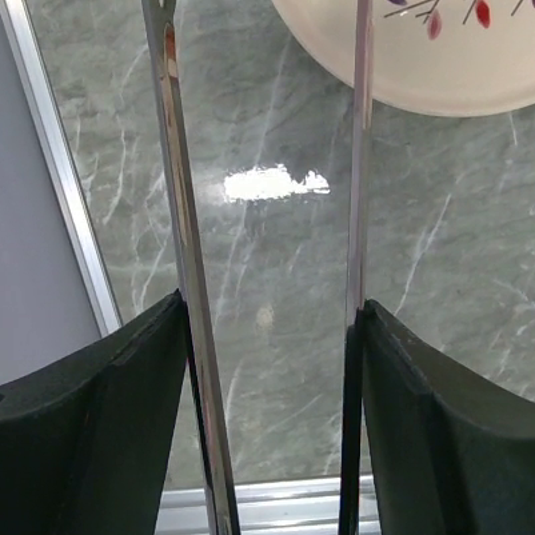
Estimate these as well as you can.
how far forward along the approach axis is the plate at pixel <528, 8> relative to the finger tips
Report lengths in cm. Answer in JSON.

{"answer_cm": 16.0}

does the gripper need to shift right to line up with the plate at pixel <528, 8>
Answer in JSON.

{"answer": true}

